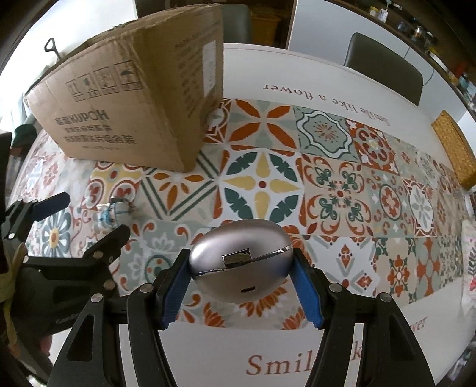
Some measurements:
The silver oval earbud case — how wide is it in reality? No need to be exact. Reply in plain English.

A gripper closing on the silver oval earbud case needs an opening of about 2 in.

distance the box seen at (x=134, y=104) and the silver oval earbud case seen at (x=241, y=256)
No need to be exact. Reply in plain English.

The 3D distance between the box and the silver oval earbud case comes to 5 in.

